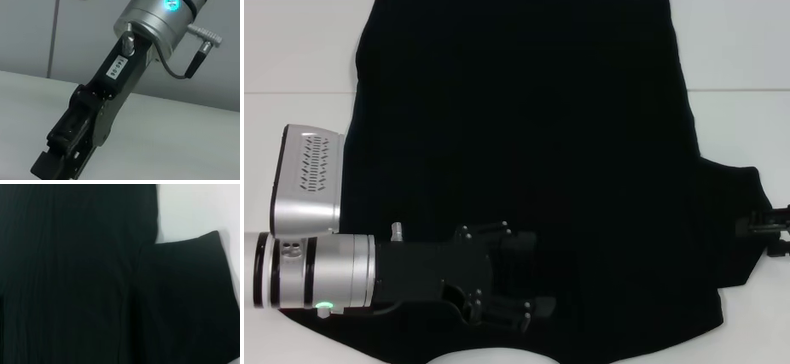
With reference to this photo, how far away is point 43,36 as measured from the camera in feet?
2.603

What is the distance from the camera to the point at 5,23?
79.2 centimetres

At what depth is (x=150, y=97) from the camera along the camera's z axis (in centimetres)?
77.9

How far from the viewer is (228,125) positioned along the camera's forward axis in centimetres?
72.1

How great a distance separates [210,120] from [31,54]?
268mm

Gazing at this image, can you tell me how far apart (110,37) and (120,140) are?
213 mm

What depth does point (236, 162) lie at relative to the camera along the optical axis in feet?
2.007

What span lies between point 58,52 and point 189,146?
258 millimetres

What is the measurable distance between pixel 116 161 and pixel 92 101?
0.156 meters

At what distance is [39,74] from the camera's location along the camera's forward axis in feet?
2.657

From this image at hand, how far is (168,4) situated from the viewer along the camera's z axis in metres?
0.445

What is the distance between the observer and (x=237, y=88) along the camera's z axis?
79.6 centimetres

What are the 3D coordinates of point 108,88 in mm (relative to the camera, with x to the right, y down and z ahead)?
(-9, -1, 430)

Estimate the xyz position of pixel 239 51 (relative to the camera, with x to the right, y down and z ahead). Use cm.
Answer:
(15.9, -5.3, 78.0)

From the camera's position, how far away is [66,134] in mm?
414

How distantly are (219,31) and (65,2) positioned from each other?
213 millimetres

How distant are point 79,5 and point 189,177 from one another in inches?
12.55

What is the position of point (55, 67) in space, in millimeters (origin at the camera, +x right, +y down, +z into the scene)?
(-92, -33, 807)
